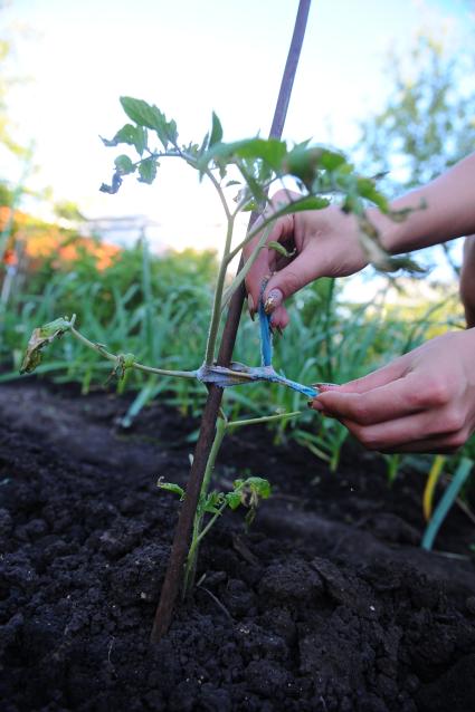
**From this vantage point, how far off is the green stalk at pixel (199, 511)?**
about 617 mm

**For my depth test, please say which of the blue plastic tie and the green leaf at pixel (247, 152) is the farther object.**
the blue plastic tie

